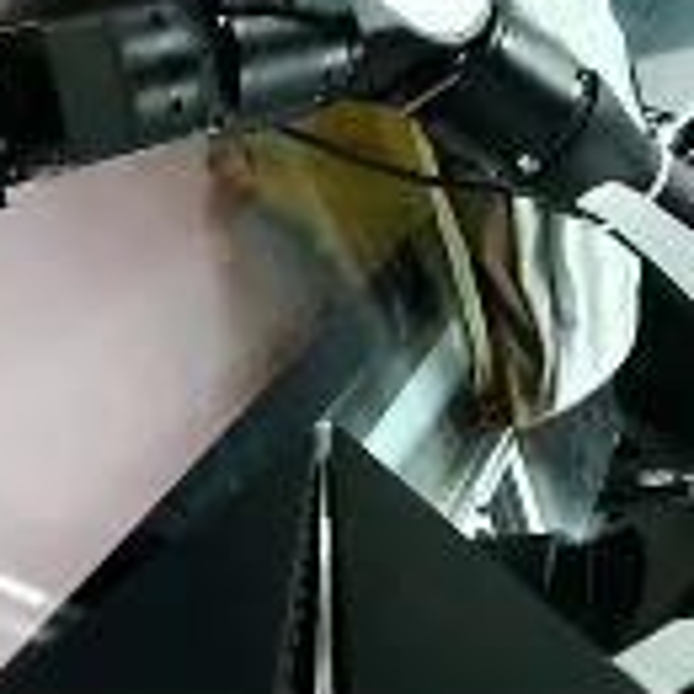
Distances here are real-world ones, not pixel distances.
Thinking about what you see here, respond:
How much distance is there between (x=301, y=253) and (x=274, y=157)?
0.062m

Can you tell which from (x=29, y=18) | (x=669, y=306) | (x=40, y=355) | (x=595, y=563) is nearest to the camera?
(x=29, y=18)

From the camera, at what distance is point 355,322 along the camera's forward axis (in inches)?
33.29

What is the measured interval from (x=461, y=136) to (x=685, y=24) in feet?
6.272

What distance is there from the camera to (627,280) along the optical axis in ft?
3.375

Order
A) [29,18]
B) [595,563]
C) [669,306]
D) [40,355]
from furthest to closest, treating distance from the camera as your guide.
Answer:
[669,306] → [595,563] → [40,355] → [29,18]

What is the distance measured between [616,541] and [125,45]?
515mm

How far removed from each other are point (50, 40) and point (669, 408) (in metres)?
1.627

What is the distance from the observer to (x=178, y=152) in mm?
684

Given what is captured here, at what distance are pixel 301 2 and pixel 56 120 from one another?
10.5 centimetres

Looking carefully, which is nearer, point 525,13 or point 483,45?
point 483,45

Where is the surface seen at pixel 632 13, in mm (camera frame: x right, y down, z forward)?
(519, -607, 2313)

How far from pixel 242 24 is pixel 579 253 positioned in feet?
1.890

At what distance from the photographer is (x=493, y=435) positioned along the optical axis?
3.239 feet

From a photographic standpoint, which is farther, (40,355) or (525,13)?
(525,13)

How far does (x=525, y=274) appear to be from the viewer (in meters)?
0.956

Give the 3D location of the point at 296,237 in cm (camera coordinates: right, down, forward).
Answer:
(-3.1, -6.8, 78.9)

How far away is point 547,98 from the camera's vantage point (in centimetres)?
52.1

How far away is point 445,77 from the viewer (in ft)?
1.666

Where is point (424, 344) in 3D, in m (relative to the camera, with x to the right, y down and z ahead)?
(0.056, -0.002, 0.930)

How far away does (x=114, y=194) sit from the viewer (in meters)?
0.626

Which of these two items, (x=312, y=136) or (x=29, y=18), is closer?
(x=29, y=18)

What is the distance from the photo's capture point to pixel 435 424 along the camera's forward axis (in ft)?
3.008
